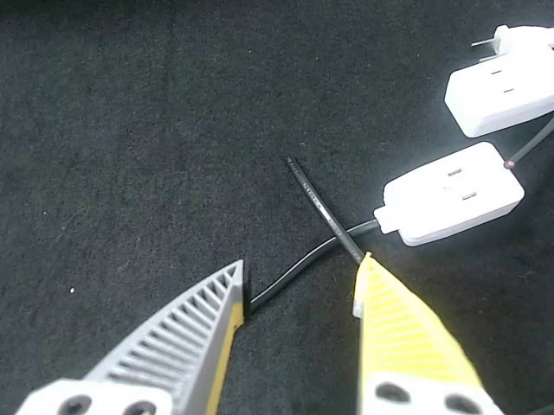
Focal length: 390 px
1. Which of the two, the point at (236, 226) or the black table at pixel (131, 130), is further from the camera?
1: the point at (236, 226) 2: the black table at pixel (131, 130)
2
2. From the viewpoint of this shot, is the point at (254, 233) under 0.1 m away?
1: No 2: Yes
1
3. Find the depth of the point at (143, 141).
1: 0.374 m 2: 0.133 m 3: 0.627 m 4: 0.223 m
4
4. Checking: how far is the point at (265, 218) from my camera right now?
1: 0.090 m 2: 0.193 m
2
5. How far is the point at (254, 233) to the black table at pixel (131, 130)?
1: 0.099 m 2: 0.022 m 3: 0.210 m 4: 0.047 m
1
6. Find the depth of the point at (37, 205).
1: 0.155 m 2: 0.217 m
2
